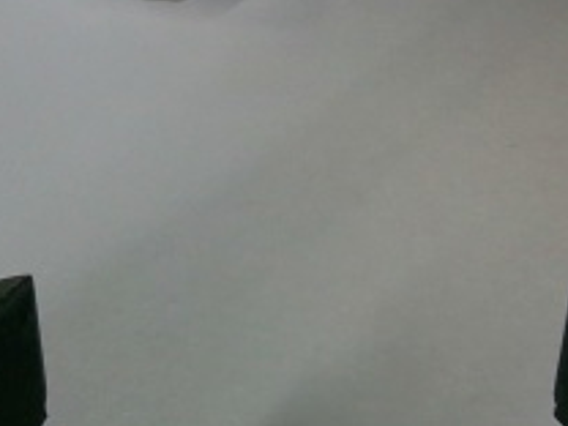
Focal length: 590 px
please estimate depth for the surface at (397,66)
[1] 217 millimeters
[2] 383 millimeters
1

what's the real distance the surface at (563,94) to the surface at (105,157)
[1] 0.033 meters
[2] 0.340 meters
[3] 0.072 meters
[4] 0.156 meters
4

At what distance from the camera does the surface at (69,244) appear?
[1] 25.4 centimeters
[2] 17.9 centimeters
2

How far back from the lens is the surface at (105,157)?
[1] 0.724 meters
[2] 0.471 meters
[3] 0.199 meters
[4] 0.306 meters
3

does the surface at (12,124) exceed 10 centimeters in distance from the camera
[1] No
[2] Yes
2

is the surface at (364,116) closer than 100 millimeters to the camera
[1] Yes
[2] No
2

